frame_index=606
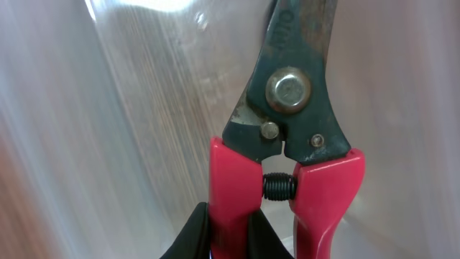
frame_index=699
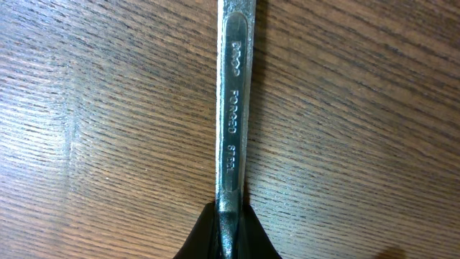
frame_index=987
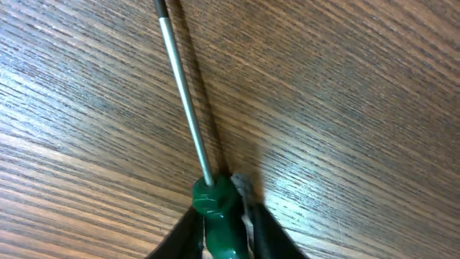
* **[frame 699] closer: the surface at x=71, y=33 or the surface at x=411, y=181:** The surface at x=71, y=33.
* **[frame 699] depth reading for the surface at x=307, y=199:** 94 mm.
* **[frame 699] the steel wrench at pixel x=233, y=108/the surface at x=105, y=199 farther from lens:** The surface at x=105, y=199.
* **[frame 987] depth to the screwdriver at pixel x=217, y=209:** 78 mm.
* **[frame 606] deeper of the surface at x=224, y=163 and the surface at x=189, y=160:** The surface at x=189, y=160.
